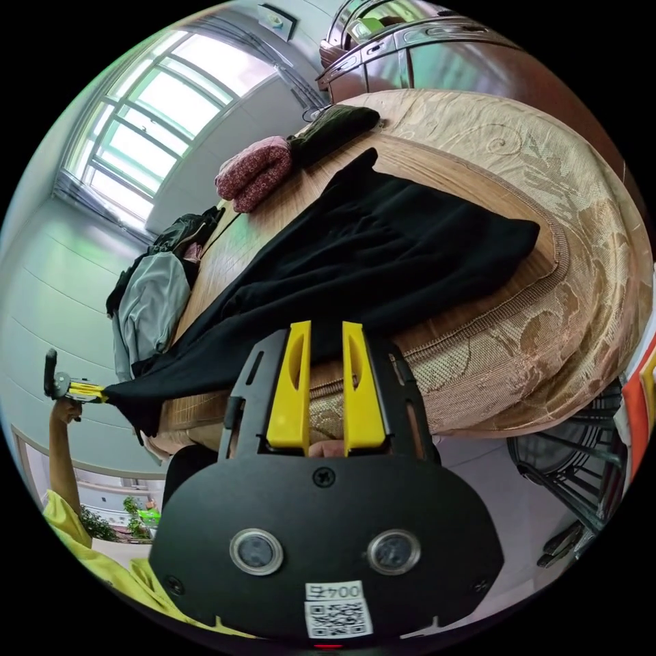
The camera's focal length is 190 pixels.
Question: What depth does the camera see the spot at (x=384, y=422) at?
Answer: 0.064 metres

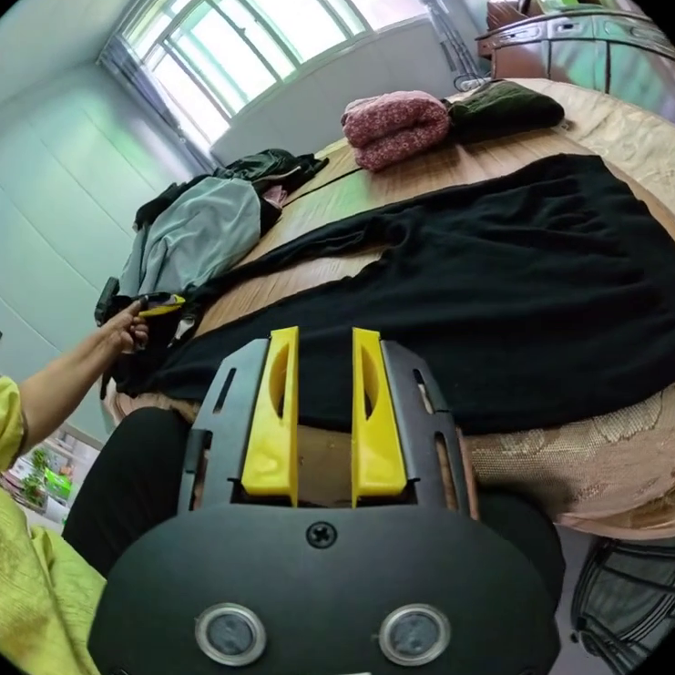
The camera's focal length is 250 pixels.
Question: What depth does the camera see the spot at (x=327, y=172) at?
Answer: 0.866 metres

